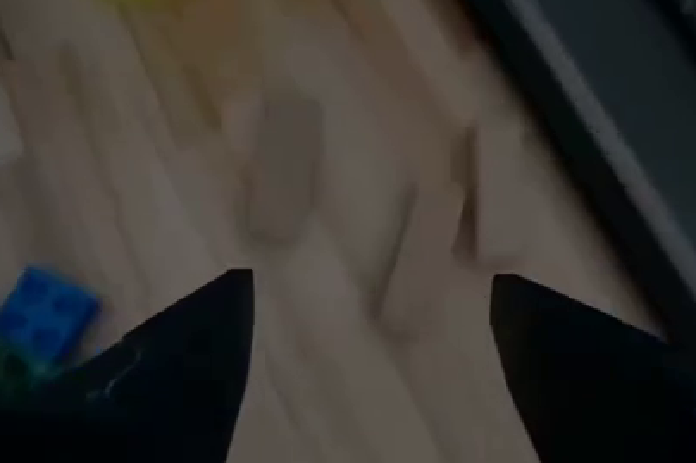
Operator: Need to know how long the block at pixel 292,124 is before moving on. In cm, please.
Robot: A ruler laid along the block at pixel 292,124 would read about 7.8 centimetres.
Operator: Across, is the small blue brick at pixel 47,314 bigger than 1 centimetre? Answer yes or no.
Robot: Yes.
Operator: Can I get the width of the block at pixel 292,124 (cm)?
Robot: The width across the block at pixel 292,124 works out to 3.2 centimetres.
